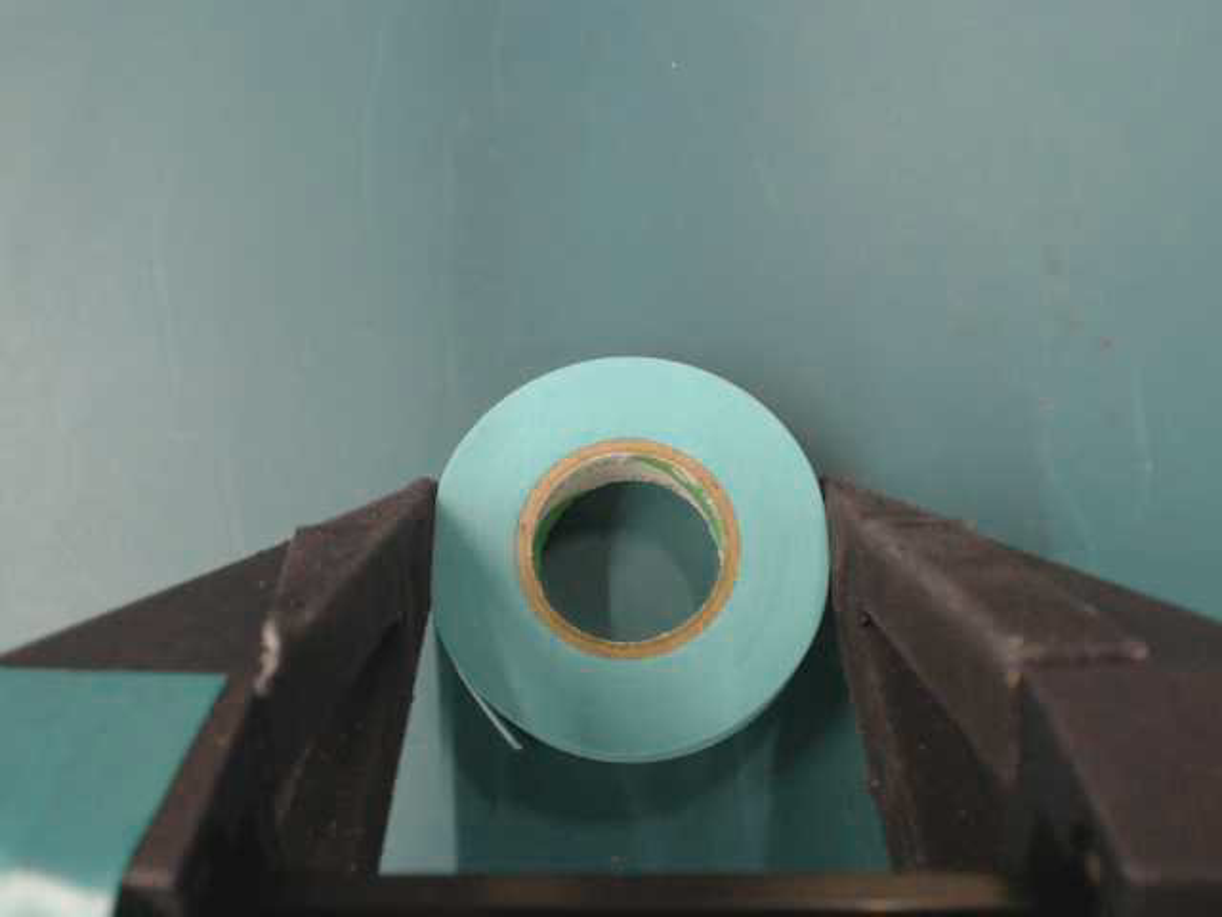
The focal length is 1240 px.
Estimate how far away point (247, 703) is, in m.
0.09
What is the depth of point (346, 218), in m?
0.19
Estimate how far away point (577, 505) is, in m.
0.18
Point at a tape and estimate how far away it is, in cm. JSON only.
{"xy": [592, 425], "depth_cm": 15.5}
